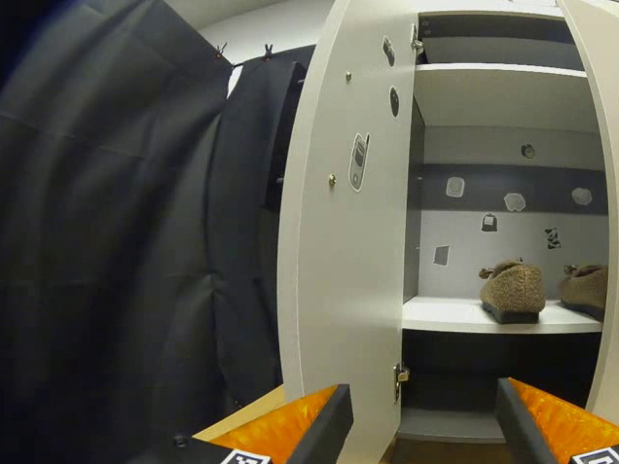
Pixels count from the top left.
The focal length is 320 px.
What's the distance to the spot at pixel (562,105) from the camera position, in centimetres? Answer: 40.2 cm
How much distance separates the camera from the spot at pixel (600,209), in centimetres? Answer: 45.1 cm
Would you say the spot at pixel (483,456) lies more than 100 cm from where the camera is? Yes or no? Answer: No
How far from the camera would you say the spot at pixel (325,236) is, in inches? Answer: 7.7 in
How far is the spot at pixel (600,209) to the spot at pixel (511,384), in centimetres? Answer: 64.6 cm
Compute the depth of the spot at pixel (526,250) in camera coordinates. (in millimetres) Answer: 543 mm
